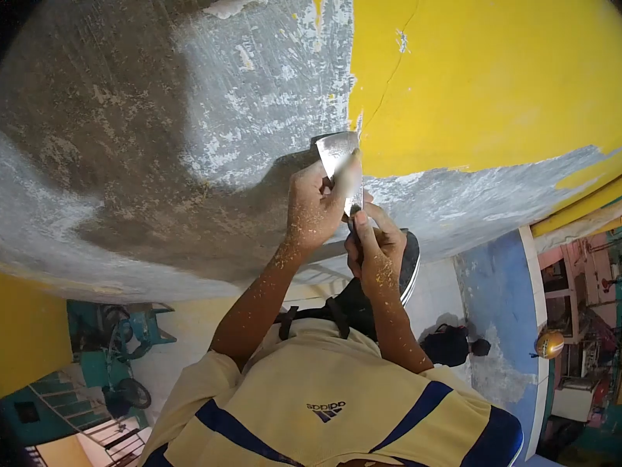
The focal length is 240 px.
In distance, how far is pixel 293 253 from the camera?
0.931 ft

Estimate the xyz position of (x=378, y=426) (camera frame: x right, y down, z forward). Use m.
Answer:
(0.061, 0.184, 0.167)

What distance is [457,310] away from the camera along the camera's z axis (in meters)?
2.552

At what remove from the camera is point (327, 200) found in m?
0.268

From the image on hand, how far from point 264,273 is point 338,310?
339mm

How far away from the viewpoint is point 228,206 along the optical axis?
0.402m

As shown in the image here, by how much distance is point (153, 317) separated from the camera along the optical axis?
7.206 ft

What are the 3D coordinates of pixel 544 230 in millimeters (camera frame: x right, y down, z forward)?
(2185, -33, 1440)

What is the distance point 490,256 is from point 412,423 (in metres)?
2.553

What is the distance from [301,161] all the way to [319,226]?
9.7 centimetres

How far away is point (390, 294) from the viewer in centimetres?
30.4

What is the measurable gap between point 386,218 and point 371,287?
95 mm

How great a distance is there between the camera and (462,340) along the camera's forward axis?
1951 mm

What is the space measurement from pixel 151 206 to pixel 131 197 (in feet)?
0.161

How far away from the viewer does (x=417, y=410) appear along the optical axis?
0.184 meters

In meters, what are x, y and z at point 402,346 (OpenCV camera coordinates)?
(0.145, 0.184, 0.335)

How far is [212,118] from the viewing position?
7.89 inches

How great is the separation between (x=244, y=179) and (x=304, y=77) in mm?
184
